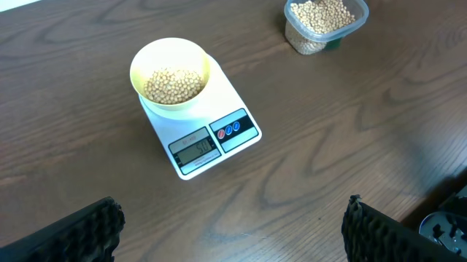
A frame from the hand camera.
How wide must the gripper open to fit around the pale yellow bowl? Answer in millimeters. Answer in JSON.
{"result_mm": 116}
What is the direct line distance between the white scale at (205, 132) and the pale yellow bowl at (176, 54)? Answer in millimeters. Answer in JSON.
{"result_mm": 135}
